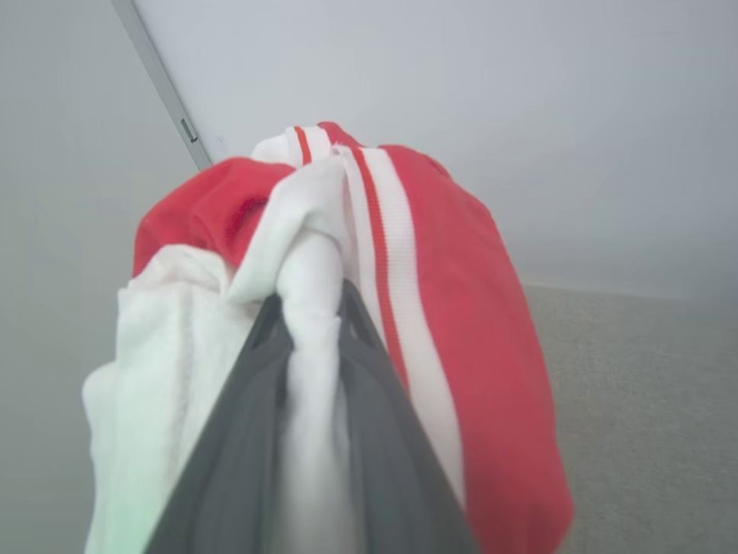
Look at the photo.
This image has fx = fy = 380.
Along the viewing direction, how far away is pixel [216, 22], in mm? Digits only. 449
Along the viewing direction, how far away is pixel [111, 261], in mm? Digits only. 435
Along the viewing direction, how far away is pixel [678, 448], in mm? Digits only. 252
